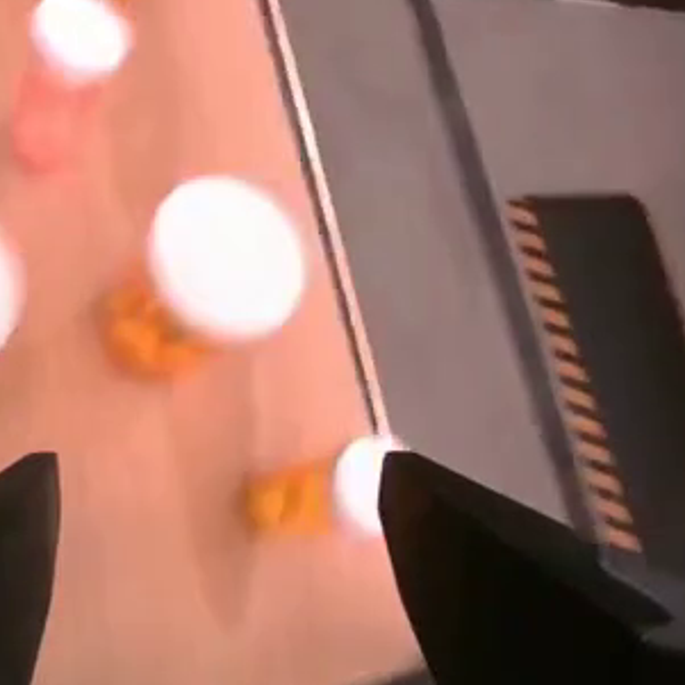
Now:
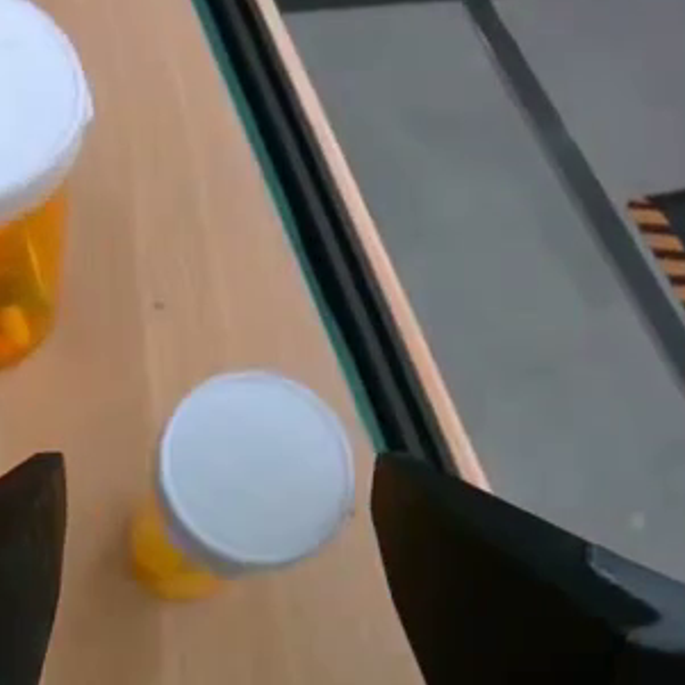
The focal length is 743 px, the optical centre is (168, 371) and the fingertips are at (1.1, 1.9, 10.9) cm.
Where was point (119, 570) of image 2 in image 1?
[239, 516]
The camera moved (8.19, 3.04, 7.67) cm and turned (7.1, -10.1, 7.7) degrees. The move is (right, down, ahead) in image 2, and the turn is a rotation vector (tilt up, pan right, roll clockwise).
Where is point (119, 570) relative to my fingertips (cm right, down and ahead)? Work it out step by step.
In image 1: (239, 516)
Lens distortion: small
Without the rotation = (239, 516) rotated by (-7.1, 10.1, -7.7) degrees = (406, 601)
Disparity in x = 406 - 119 = 287 px
Pixels from centre = 406 - 168 = 238 px
Depth = (focal length * move right - pixels from centre * move ahead) / disparity = (743 * 8.19 - 238 * 7.67) / 287 = (6085.17 - 1825.46) / 287 = 4259.71 / 287 = 14.8 cm
Right of the camera = (x - centre x) * depth / focal length = (119 - 168) * 14.8 / 743 = -1.0 cm
Down from the camera = (y - centre y) * depth / focal length = (570 - 371) * 14.8 / 743 = 4.0 cm
From the fingertips = (right, down, depth) - fingertips = (-1.0, 4.0, 14.8) - (1.1, 1.9, 10.9) = (-2.1, 2.1, 3.9) cm
Between the fingers? no
